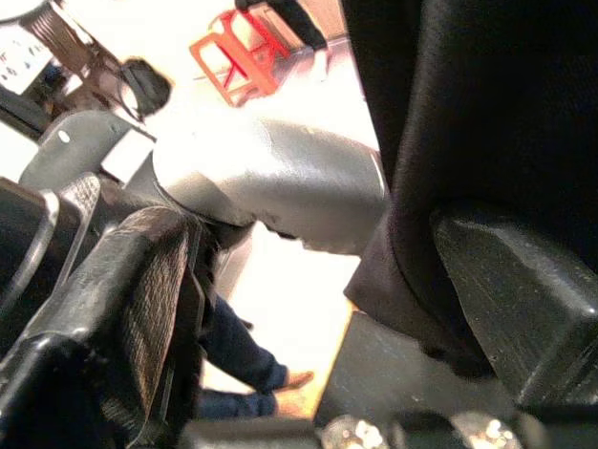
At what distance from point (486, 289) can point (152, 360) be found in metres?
0.07

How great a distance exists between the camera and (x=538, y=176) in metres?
0.09

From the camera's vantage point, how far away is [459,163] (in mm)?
84

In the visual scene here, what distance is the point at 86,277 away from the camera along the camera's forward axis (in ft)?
0.21

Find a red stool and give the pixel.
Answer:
(245, 56)

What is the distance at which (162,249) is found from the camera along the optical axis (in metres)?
0.08

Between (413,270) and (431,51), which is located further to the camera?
(413,270)

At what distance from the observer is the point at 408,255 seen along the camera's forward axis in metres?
0.11

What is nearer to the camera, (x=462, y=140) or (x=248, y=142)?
(x=462, y=140)

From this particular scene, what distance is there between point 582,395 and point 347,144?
0.687ft

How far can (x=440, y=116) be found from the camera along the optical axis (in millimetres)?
79

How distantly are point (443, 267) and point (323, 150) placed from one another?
0.498 ft

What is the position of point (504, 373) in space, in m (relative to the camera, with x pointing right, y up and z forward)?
(0.040, -0.029, 0.076)

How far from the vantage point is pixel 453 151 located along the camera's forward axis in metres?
0.08

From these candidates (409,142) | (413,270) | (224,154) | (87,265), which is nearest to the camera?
(87,265)

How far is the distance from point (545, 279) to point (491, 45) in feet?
0.13

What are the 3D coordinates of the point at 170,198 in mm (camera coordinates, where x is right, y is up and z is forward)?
(-78, 16, 233)

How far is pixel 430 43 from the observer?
0.07m
